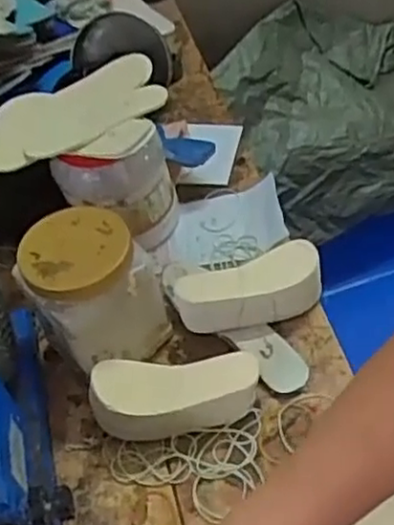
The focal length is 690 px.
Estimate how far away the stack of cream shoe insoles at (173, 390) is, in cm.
74.6
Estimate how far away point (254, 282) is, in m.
0.784
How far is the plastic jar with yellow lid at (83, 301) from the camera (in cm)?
78.0
